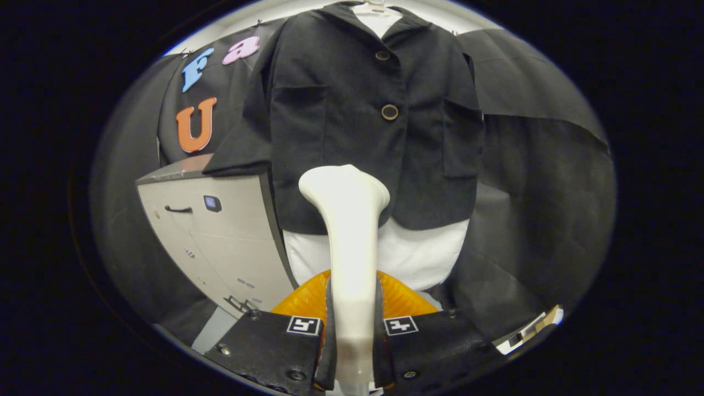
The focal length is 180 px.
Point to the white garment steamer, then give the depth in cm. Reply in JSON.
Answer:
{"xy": [349, 231], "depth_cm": 12.1}

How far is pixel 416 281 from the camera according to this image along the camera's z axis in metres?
0.299

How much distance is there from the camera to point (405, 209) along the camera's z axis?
25.8 cm

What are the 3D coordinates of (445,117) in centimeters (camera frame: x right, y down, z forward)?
(13.3, -14.3, 21.5)

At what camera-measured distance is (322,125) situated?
20.8 centimetres

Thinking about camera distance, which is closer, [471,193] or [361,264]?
[361,264]

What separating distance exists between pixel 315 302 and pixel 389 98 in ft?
0.871

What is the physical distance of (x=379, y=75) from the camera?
7.39 inches

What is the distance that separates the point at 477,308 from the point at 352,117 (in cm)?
120.3

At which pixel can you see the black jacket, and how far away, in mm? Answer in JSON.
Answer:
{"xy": [363, 121], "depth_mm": 211}

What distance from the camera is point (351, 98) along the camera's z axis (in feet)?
0.648

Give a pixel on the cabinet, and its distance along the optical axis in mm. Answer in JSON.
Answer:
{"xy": [214, 242], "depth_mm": 306}

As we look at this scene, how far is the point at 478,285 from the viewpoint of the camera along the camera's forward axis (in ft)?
2.281

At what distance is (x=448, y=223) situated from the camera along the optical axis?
272mm

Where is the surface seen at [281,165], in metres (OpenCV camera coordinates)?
(-0.101, -0.054, 0.220)

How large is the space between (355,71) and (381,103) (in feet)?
0.228

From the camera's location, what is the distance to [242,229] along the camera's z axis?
0.296 m

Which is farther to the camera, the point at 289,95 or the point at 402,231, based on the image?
the point at 402,231

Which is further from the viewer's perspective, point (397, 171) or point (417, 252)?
point (417, 252)

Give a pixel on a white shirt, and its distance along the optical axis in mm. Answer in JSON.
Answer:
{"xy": [423, 258], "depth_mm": 284}

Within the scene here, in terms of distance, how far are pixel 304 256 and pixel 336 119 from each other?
0.835ft
